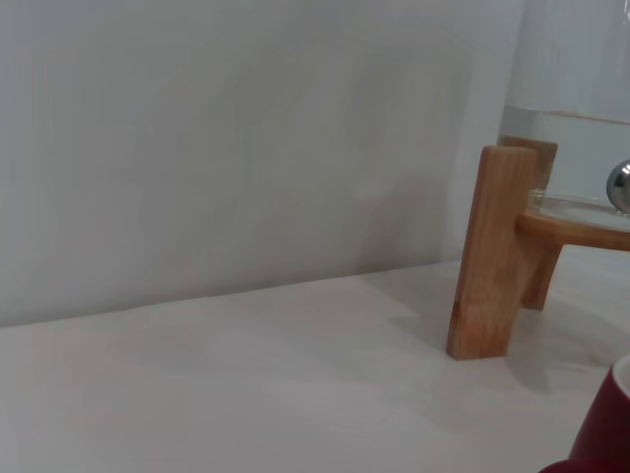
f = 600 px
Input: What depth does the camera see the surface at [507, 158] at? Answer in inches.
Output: Roughly 14.3 in from the viewpoint.
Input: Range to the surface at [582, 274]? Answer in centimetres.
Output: Approximately 62.6 cm.
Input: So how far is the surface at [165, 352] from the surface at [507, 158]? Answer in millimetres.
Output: 237 mm
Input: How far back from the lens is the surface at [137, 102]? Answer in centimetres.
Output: 39.1 cm or so.
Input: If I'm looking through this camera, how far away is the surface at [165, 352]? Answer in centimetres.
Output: Roughly 36.4 cm from the viewpoint.
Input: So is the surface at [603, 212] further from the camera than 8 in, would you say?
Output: yes
